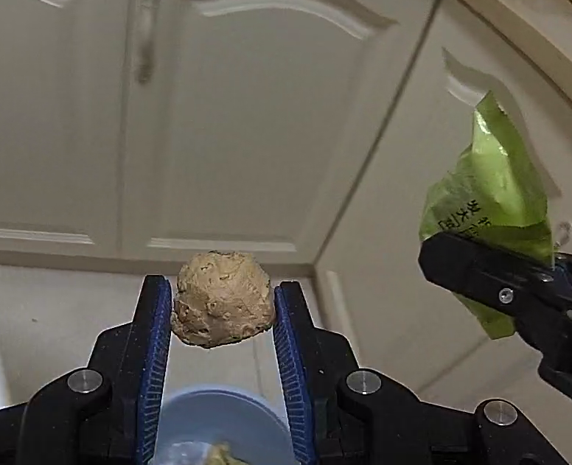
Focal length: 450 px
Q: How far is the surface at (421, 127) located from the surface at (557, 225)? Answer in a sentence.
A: The surface at (421, 127) and the surface at (557, 225) are 0.335 m apart.
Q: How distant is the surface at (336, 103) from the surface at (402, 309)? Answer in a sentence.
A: Measured in 3D, the distance from the surface at (402, 309) to the surface at (336, 103) is 0.400 m.
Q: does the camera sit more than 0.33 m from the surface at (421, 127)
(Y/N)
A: Y
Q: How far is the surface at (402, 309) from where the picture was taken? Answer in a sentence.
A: The surface at (402, 309) sits 0.844 m from the camera.
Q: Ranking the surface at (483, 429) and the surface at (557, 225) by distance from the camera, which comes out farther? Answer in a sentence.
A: Looking at the surface at (483, 429) and the surface at (557, 225), the one further back is the surface at (557, 225).
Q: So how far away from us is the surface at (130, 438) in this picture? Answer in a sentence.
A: The surface at (130, 438) is at a depth of 0.071 m.
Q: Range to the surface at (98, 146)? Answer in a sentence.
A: The distance from the camera to the surface at (98, 146) is 0.845 m.
